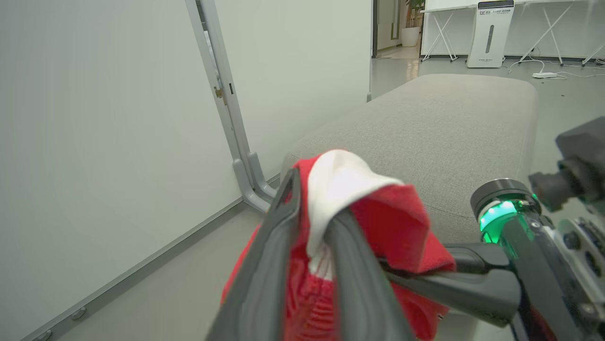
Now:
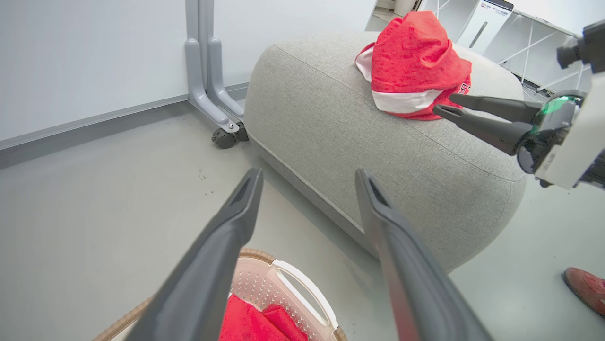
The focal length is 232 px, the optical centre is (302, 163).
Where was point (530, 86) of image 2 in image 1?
[573, 62]
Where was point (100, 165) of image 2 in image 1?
[193, 268]
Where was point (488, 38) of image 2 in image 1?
[501, 37]
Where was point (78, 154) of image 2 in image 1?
[177, 263]
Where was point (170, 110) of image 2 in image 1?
[232, 210]
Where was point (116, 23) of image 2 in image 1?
[188, 170]
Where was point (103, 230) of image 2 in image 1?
[203, 319]
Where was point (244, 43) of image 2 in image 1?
[272, 145]
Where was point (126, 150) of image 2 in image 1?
[208, 252]
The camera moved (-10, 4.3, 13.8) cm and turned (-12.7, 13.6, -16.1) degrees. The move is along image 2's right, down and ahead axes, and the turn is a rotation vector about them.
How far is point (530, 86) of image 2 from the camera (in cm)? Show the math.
In image 1: (573, 62)
Lens distortion: too large to triangulate
Depth by eye ≈ 265.5 cm
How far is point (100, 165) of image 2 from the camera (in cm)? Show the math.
In image 1: (193, 268)
Lens distortion: too large to triangulate
Depth by eye ≈ 52.3 cm
